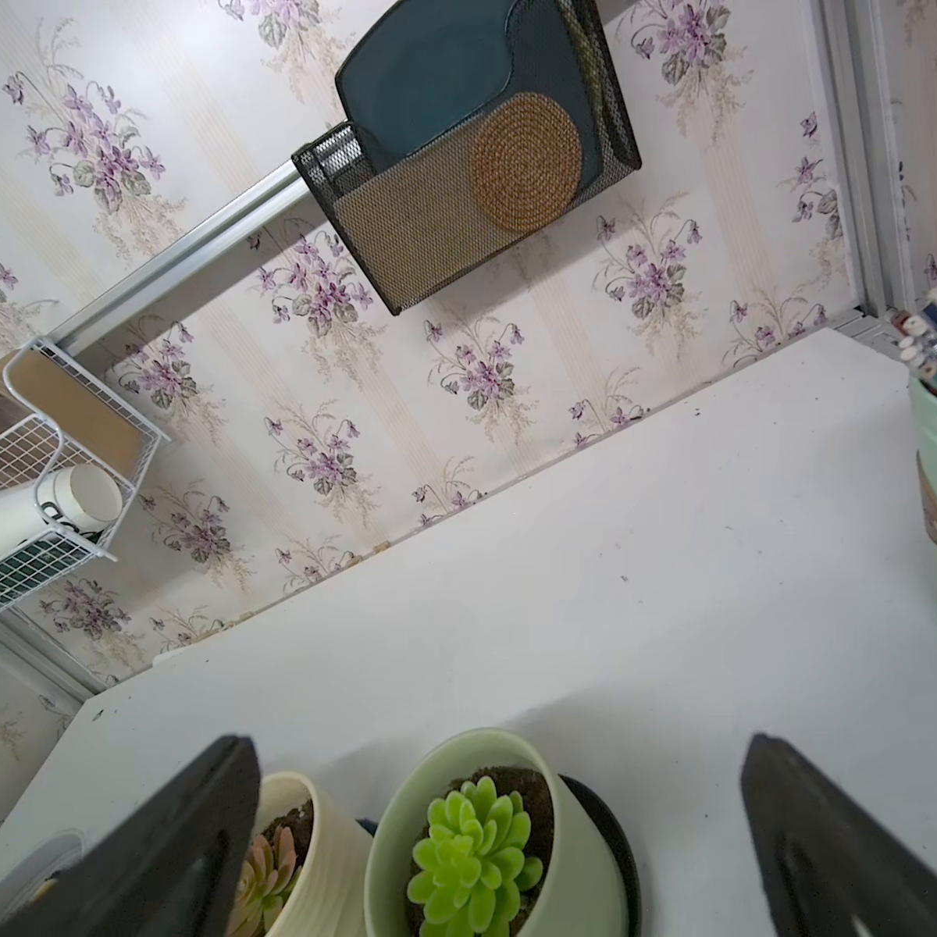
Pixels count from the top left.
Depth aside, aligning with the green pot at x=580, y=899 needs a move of 0.037 meters to the right and 0.162 meters down.
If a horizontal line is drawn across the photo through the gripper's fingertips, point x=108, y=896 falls below it.
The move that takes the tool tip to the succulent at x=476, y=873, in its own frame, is 0.006 meters to the left, 0.157 meters down and 0.065 meters forward.
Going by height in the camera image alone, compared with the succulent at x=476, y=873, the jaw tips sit higher.
